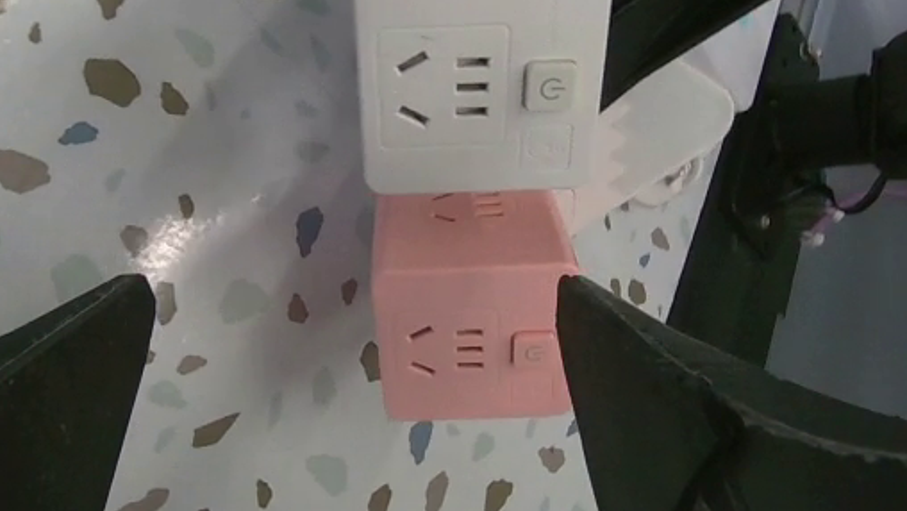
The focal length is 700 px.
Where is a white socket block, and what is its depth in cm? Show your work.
Location: (479, 15)
Edge pixels: (359, 55), (604, 47)
Span in pixels = √((604 − 359)² + (55 − 47)²) = 245 px
Real span ≈ 5.7 cm
Depth = focal length × real span ÷ span in pixels = 700 × 5.7 ÷ 245 = 16.3 cm
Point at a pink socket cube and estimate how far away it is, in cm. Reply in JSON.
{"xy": [468, 270], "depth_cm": 19.5}
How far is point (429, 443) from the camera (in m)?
0.29
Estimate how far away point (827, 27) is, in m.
0.61
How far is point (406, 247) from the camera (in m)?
0.21
